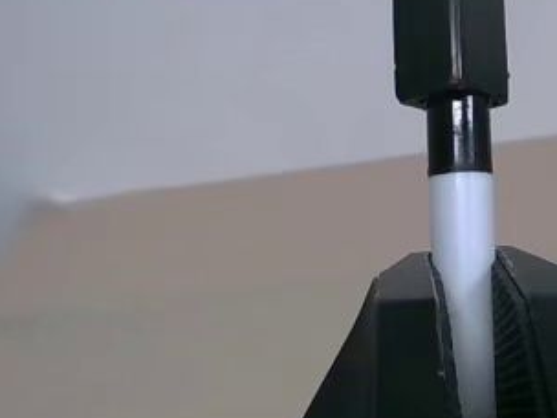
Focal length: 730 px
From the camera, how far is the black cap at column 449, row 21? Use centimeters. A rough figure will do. about 9 centimeters
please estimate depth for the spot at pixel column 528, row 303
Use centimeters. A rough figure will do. about 7 centimeters
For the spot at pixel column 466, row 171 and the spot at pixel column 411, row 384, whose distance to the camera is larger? the spot at pixel column 466, row 171
